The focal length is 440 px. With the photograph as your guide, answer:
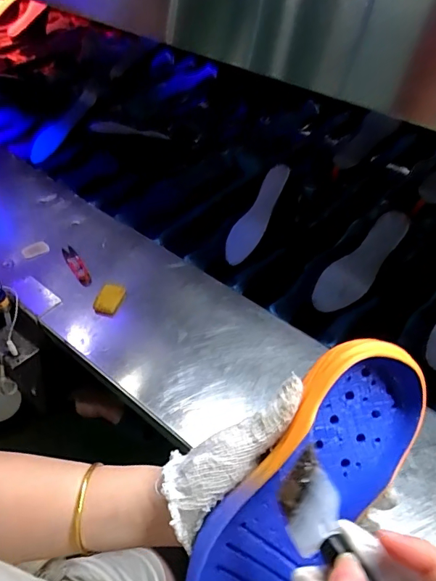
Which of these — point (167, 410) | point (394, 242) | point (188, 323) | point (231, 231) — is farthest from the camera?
point (231, 231)

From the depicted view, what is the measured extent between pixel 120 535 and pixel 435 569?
203 millimetres

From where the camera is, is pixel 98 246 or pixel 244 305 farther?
pixel 98 246

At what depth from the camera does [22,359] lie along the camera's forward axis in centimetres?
68.4

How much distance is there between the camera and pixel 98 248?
0.78m

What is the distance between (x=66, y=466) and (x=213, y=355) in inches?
12.33

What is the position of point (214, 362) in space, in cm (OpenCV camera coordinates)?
(-0.5, 10.1, 60.9)

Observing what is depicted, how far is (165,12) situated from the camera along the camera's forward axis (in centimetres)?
69.7

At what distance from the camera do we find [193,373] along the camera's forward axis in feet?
1.95

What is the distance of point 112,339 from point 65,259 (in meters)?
0.19

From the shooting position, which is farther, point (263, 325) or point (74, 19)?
point (74, 19)

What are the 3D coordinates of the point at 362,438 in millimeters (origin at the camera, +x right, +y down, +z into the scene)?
(100, 103, 300)

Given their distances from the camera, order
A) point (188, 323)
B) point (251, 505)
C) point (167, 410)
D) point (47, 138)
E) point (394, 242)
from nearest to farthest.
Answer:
point (251, 505) → point (167, 410) → point (188, 323) → point (394, 242) → point (47, 138)

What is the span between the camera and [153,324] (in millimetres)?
660

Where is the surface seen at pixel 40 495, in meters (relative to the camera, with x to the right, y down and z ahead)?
(-0.125, 0.144, 0.301)

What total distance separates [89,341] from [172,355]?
0.13m

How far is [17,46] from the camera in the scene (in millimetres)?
1603

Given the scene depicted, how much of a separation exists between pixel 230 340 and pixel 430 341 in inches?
12.51

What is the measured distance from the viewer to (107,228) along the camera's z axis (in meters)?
0.81

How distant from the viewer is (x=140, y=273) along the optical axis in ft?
2.37

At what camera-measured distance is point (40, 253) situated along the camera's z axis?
766 mm

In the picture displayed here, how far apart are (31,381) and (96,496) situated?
1.508 feet
